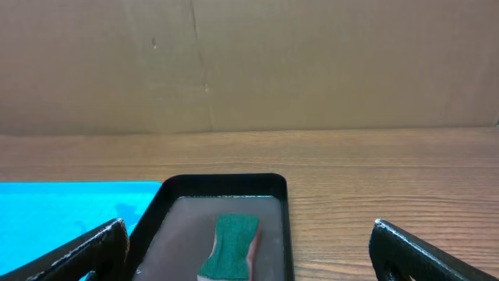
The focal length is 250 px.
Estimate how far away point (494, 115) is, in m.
0.547
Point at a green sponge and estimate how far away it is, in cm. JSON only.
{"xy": [228, 265], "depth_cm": 26.2}
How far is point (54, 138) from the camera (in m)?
0.699
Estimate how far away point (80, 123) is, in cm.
69.4
